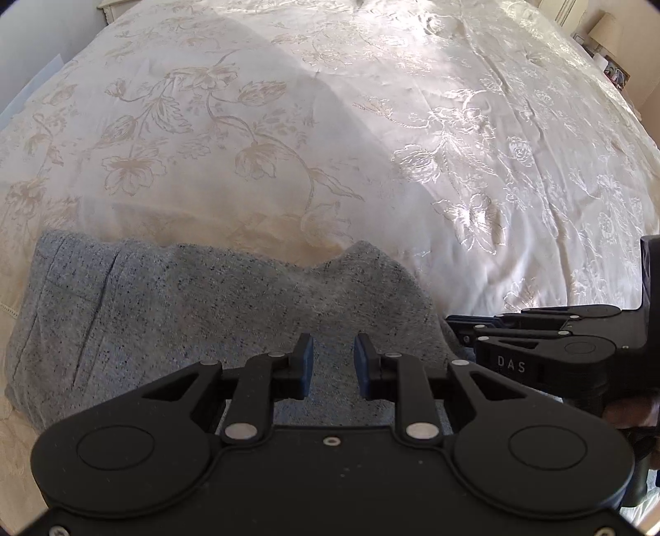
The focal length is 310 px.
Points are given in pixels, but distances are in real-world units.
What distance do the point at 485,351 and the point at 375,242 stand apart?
0.421ft

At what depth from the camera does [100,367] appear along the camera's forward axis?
15.8 cm

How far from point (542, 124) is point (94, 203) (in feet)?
2.153

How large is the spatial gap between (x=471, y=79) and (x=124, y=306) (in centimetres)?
57.7

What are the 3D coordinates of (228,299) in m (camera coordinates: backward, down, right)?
(-0.192, 0.020, -0.069)

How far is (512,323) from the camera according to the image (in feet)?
0.650

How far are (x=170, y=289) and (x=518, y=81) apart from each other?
0.713 meters

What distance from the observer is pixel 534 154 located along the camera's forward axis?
354mm

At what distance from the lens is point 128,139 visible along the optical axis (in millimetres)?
261

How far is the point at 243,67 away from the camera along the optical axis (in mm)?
334

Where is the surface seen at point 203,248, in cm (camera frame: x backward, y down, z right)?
(-20.5, -1.5, -9.3)

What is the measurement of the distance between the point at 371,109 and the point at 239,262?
247 mm

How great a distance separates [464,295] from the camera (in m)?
0.247

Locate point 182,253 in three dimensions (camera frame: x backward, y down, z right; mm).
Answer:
(-196, -11, -107)

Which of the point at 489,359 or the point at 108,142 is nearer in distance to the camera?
the point at 489,359

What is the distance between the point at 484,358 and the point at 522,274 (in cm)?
15.1

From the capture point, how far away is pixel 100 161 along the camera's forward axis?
0.245 meters

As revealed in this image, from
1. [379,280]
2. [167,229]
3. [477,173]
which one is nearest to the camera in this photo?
[379,280]

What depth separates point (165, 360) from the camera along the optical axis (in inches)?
6.74

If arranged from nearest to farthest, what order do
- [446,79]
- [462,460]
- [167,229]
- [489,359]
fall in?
[462,460] < [489,359] < [167,229] < [446,79]

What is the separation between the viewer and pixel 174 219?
0.235 meters

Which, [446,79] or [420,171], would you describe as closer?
[420,171]
